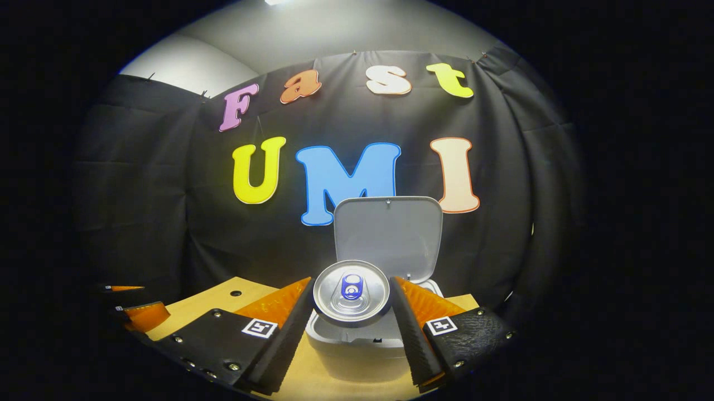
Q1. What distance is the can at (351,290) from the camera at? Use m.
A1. 0.121m

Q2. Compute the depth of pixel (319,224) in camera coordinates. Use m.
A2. 0.581m

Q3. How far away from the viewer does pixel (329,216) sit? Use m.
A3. 0.573m

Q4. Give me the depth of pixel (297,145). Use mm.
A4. 592mm

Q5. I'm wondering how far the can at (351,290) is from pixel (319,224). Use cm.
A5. 47.3cm

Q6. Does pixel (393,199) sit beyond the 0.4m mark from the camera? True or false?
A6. False

